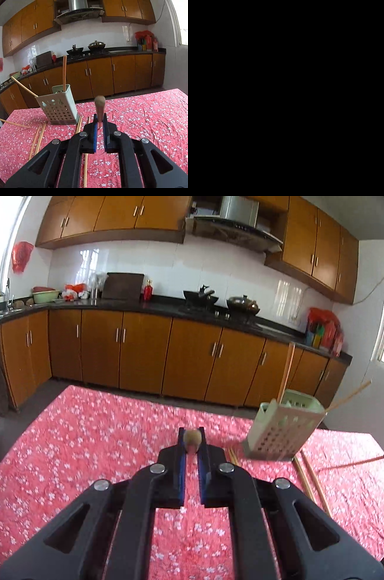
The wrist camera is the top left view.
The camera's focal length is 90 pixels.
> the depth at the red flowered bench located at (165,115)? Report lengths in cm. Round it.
about 27 cm
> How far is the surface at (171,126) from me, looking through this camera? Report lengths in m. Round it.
about 0.22 m
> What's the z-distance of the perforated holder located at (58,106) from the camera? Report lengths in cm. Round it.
about 29 cm
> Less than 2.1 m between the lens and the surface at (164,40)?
yes
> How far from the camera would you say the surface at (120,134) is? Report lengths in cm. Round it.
about 7 cm
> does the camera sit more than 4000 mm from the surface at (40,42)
no
